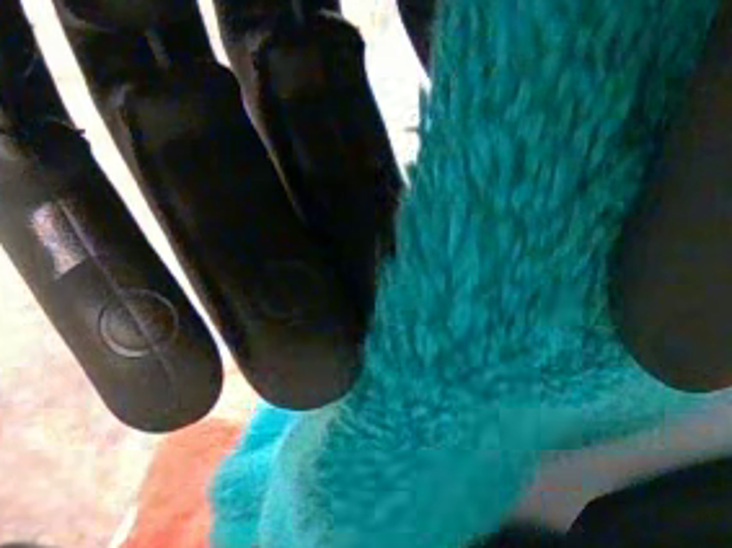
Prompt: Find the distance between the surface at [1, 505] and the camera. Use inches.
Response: 22.2 in

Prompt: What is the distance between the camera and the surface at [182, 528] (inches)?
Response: 16.9 in

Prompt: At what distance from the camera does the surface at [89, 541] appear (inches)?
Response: 23.1 in

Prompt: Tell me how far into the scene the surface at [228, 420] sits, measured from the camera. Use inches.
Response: 17.4 in

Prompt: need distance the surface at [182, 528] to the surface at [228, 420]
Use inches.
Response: 2.0 in

